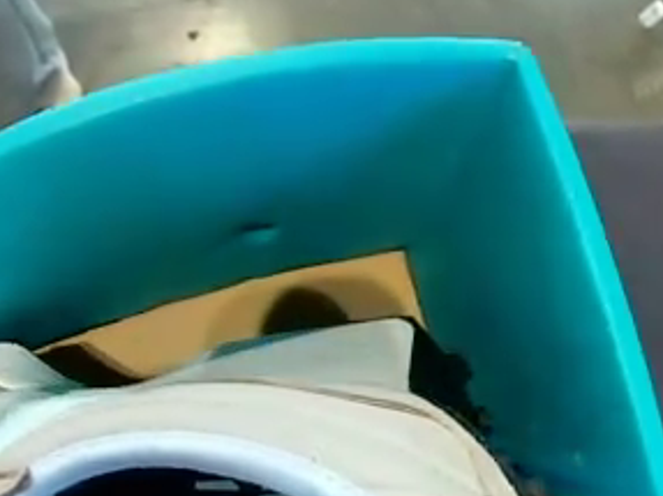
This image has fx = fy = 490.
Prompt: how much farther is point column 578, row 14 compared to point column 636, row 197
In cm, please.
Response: Approximately 110.6 centimetres.

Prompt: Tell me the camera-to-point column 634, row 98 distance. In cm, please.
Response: I'd estimate 131.0 centimetres.

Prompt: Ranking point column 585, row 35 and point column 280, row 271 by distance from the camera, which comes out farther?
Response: That's point column 585, row 35.

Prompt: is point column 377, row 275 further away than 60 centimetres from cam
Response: nope

